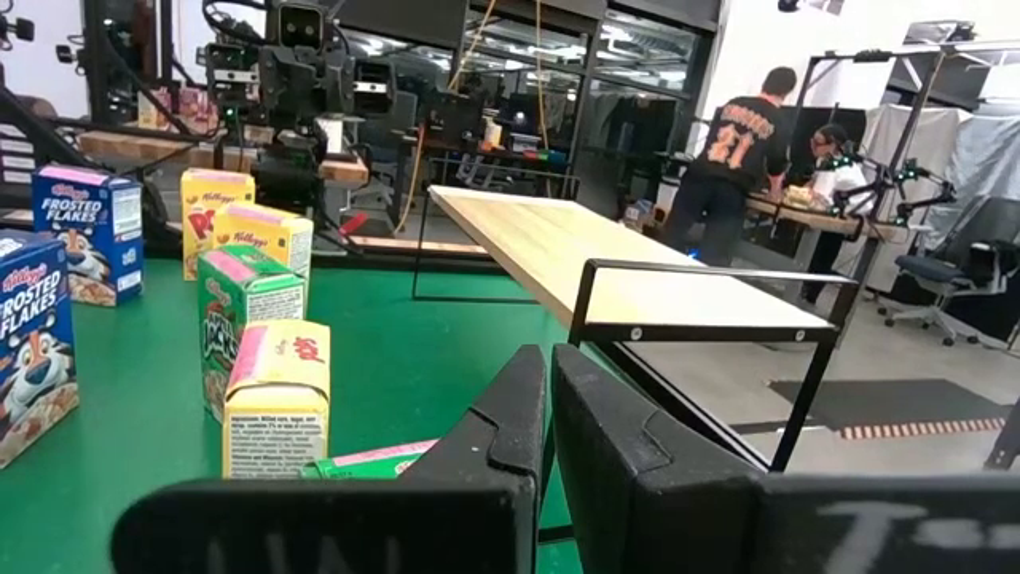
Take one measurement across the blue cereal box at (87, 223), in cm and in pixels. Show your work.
Real span ≈ 12.6 cm
Endpoints: (87, 169), (87, 302)
Span in the image = 302 - 169 = 133 px
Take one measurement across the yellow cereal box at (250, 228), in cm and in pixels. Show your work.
Real span ≈ 8.4 cm
Endpoints: (215, 216), (311, 250)
Span in the image = √((311 - 215)² + (250 - 216)²) = 102 px
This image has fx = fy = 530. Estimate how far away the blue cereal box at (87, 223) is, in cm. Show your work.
Depth = focal length · real span / span in the image = 530 · 12.6 / 133 = 50.2 cm
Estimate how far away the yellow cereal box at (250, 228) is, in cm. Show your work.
Depth = focal length · real span / span in the image = 530 · 8.4 / 102 = 43.6 cm
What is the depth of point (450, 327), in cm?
60.1
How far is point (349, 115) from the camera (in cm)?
56.7
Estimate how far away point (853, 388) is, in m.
2.795
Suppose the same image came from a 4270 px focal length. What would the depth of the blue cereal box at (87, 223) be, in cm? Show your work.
Depth = focal length · real span / span in the image = 4270 · 12.6 / 133 = 404.5 cm
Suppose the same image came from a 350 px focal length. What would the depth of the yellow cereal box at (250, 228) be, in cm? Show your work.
Depth = focal length · real span / span in the image = 350 · 8.4 / 102 = 28.8 cm
